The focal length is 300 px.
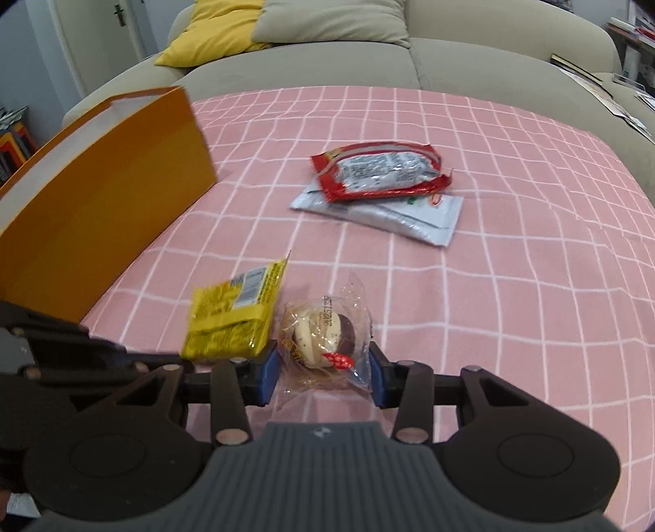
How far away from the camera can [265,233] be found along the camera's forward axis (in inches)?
9.63

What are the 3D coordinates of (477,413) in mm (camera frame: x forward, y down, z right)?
(62, 33, 37)

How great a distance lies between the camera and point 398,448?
2.04 inches

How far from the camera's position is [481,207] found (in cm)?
23.4

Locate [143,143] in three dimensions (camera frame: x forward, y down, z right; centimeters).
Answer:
(20.6, -11.1, -15.1)

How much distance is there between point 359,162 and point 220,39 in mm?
847

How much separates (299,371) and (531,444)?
10.1 cm

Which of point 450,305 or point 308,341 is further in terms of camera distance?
point 450,305

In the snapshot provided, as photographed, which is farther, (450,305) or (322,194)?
(322,194)

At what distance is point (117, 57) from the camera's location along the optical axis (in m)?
1.64

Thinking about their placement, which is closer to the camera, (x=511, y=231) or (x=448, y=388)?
(x=448, y=388)

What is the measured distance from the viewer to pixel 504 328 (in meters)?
0.17

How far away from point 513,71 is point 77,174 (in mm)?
829

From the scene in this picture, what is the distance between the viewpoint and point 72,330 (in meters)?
0.13

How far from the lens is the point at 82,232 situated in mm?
188

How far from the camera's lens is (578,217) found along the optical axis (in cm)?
21.8

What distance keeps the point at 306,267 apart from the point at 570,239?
229mm
